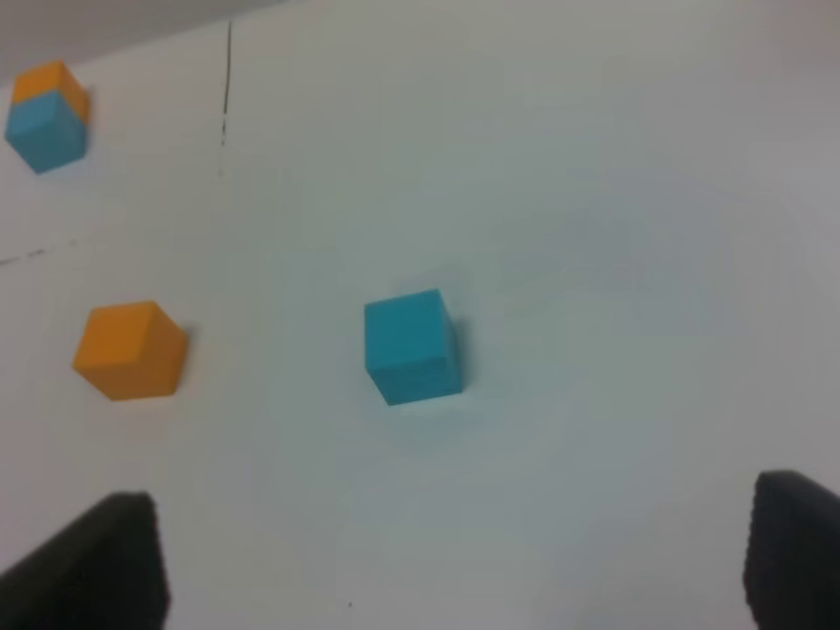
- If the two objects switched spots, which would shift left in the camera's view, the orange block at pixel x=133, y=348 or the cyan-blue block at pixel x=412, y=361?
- The cyan-blue block
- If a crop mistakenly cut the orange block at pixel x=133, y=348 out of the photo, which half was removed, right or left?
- Left
